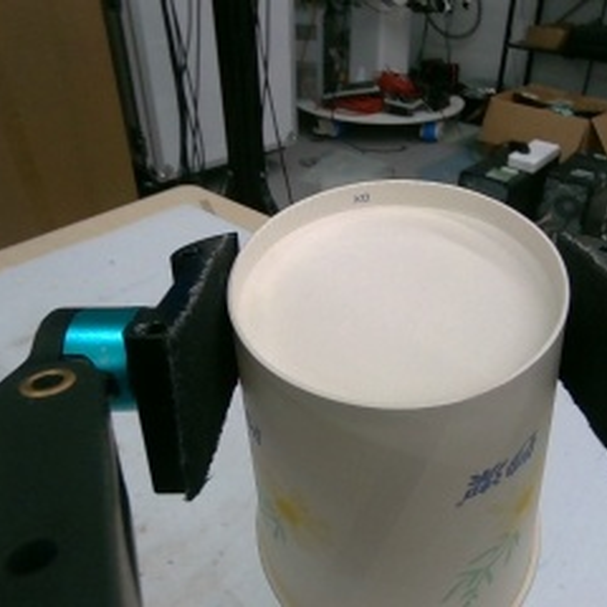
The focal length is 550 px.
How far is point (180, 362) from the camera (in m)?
0.075
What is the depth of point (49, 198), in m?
1.881
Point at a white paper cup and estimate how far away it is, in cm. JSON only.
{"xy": [398, 287], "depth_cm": 9.1}
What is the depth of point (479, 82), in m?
3.430
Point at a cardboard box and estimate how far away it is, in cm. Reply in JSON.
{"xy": [603, 130], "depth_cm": 237.4}
